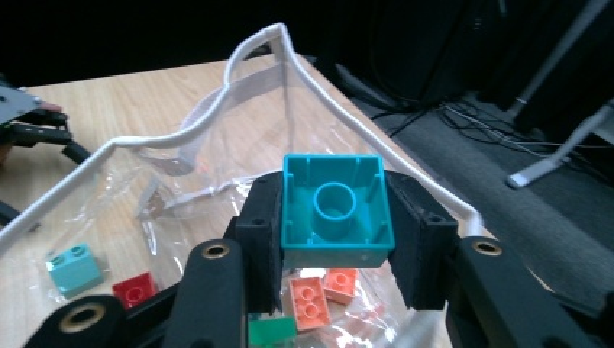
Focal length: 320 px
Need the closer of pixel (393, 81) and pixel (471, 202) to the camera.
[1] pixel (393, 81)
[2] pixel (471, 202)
2
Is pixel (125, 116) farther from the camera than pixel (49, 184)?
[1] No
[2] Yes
2
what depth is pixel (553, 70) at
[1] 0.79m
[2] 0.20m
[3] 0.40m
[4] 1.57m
4
